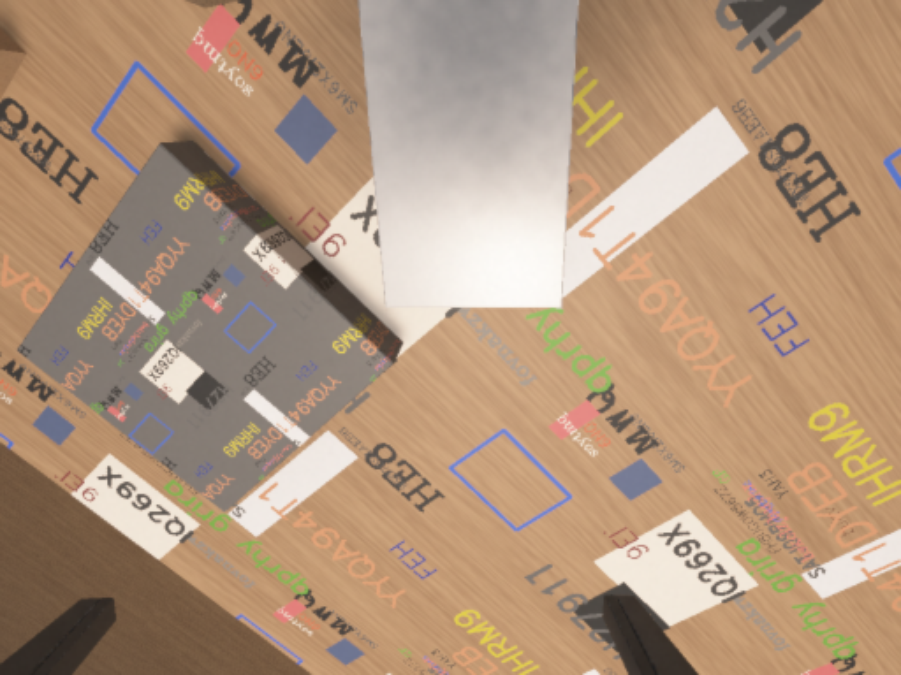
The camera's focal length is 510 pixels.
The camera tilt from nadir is 24°.
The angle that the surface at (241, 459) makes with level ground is 0°.
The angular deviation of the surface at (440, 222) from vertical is 90°.
